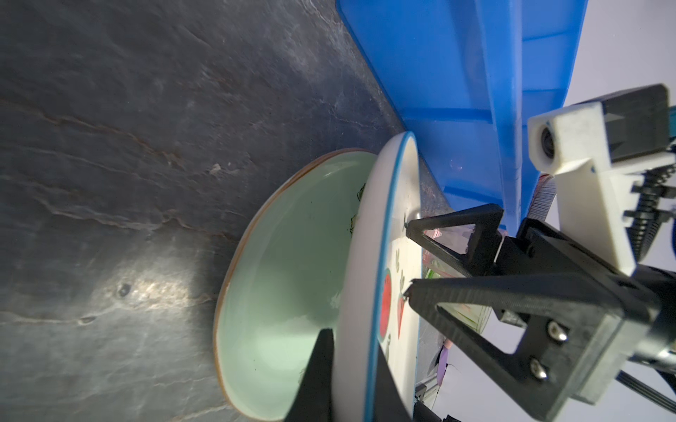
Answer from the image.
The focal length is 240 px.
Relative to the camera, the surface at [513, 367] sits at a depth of one hundred nineteen millimetres.
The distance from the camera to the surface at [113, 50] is eighty-seven millimetres.
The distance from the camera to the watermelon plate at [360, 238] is seventy-three millimetres.
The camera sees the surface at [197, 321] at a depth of one hundred thirty-four millimetres.
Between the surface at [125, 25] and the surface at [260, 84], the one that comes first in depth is the surface at [125, 25].
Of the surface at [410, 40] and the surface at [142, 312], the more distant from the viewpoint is the surface at [410, 40].
